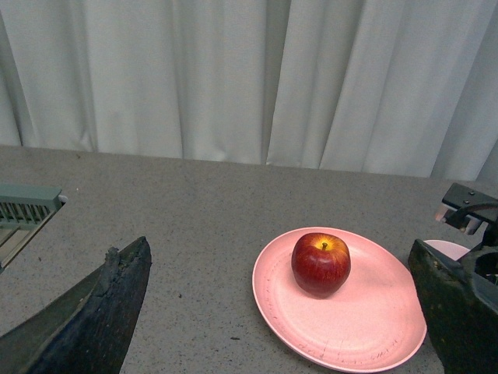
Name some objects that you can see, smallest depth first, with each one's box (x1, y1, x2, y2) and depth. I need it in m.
red apple: [291, 232, 351, 298], 0.391 m
pink plate: [252, 228, 426, 373], 0.394 m
green dish rack: [0, 184, 64, 273], 0.604 m
white curtain: [0, 0, 498, 182], 0.629 m

